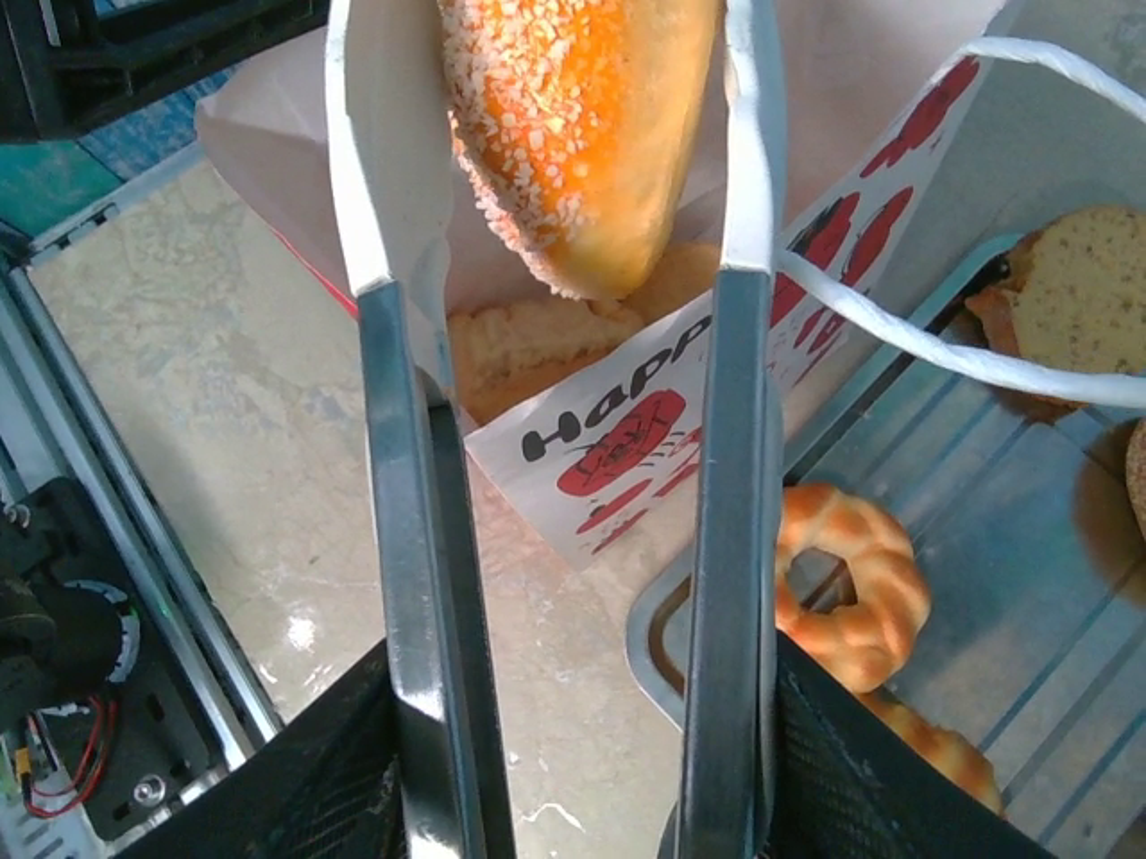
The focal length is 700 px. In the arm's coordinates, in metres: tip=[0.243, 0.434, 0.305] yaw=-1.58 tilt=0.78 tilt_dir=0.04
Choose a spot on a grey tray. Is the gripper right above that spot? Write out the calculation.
Grey tray: at (654, 627)
Going straight down, the gripper lands at: (616, 648)
Gap right in the image ≈ 0.021 m
Gap up in the image ≈ 0.010 m
Image right, in the arm's axes = (cos(yaw), sin(yaw)) = (cos(-1.58), sin(-1.58)) = (-0.009, -1.000)
Image up, in the arm's axes = (-sin(yaw), cos(yaw)) = (1.000, -0.009)
Move = gap right · image right + gap up · image up = 0.021 · (-0.009, -1.000) + 0.010 · (1.000, -0.009) = (0.010, -0.021) m
Target = tip + move = (0.243, 0.434) + (0.010, -0.021) = (0.253, 0.413) m
Length of the move = √(0.010² + (-0.021)²) = 0.023 m
Lined up (within 0.02 m)? 0.023 ≥ 0.02, so no
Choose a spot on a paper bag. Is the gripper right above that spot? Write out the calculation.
Paper bag: at (627, 430)
Going straight down, the gripper lands at: (616, 648)
Gap right in the image ≈ 0.007 m
Gap up in the image ≈ 0.058 m
Image right, in the arm's axes = (cos(yaw), sin(yaw)) = (cos(-1.58), sin(-1.58)) = (-0.009, -1.000)
Image up, in the arm's axes = (-sin(yaw), cos(yaw)) = (1.000, -0.009)
Move = gap right · image right + gap up · image up = 0.007 · (-0.009, -1.000) + 0.058 · (1.000, -0.009) = (0.058, -0.008) m
Target = tip + move = (0.243, 0.434) + (0.058, -0.008) = (0.301, 0.426) m
Length of the move = √(0.058² + (-0.008)²) = 0.059 m
Lined up (within 0.02 m)? 0.059 ≥ 0.02, so no
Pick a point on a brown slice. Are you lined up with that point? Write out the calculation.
Brown slice: at (1077, 269)
Going straight down, the gripper lands at: (616, 648)
Gap right in the image ≈ 0.256 m
Gap up in the image ≈ 0.194 m
Image right, in the arm's axes = (cos(yaw), sin(yaw)) = (cos(-1.58), sin(-1.58)) = (-0.009, -1.000)
Image up, in the arm's axes = (-sin(yaw), cos(yaw)) = (1.000, -0.009)
Move = gap right · image right + gap up · image up = 0.256 · (-0.009, -1.000) + 0.194 · (1.000, -0.009) = (0.192, -0.258) m
Target = tip + move = (0.243, 0.434) + (0.192, -0.258) = (0.435, 0.176) m
Length of the move = √(0.192² + (-0.258)²) = 0.322 m
Lined up (within 0.02 m)? 0.322 ≥ 0.02, so no
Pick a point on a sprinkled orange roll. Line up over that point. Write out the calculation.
Sprinkled orange roll: at (573, 108)
Going straight down, the gripper lands at: (616, 648)
Gap right in the image ≈ -0.001 m
Gap up in the image ≈ 0.090 m
Image right, in the arm's axes = (cos(yaw), sin(yaw)) = (cos(-1.58), sin(-1.58)) = (-0.009, -1.000)
Image up, in the arm's axes = (-sin(yaw), cos(yaw)) = (1.000, -0.009)
Move = gap right · image right + gap up · image up = -0.001 · (-0.009, -1.000) + 0.090 · (1.000, -0.009) = (0.090, 0.000) m
Target = tip + move = (0.243, 0.434) + (0.090, 0.000) = (0.333, 0.434) m
Length of the move = √(0.090² + 0.000²) = 0.090 m
Lined up before the move (within 0.02 m)? 0.090 ≥ 0.02, so no
